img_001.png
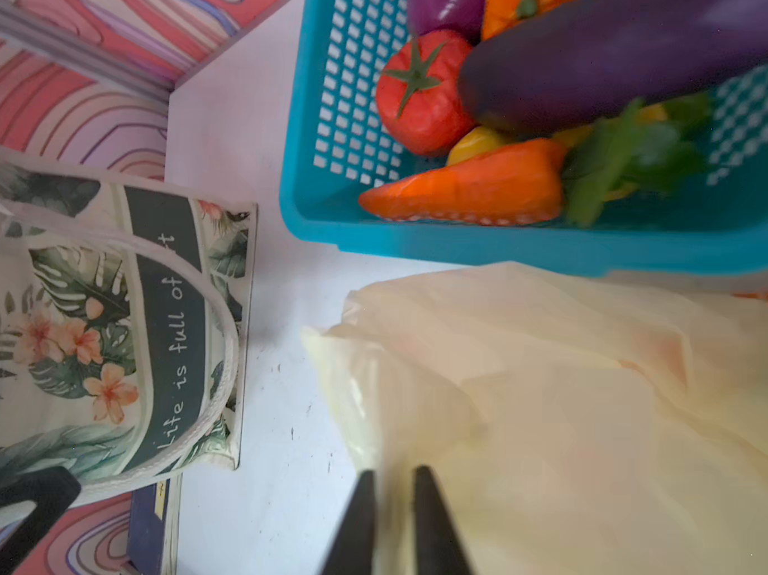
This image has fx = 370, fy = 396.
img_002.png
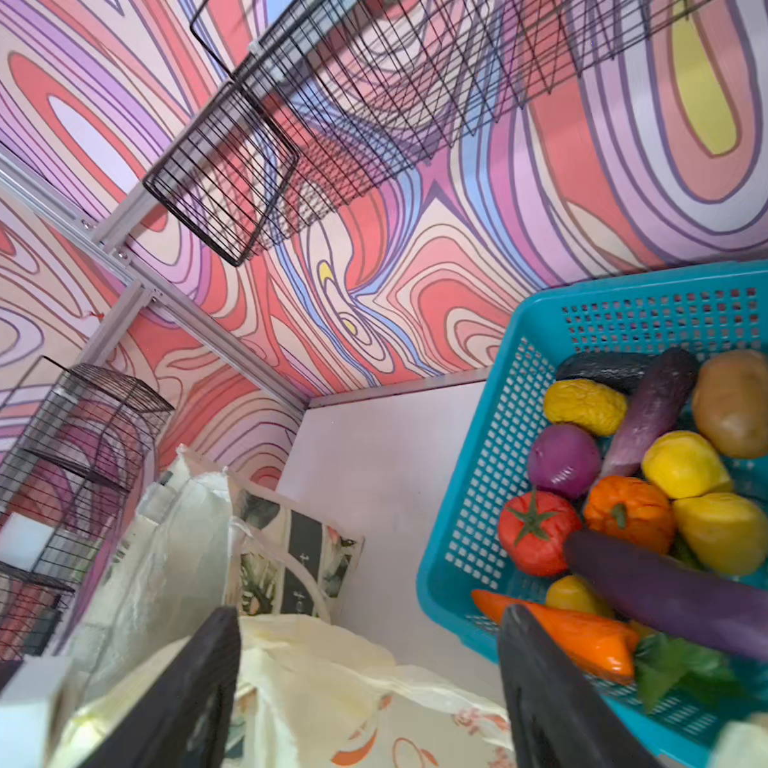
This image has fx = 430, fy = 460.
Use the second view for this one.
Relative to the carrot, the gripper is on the left.
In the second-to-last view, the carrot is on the right.
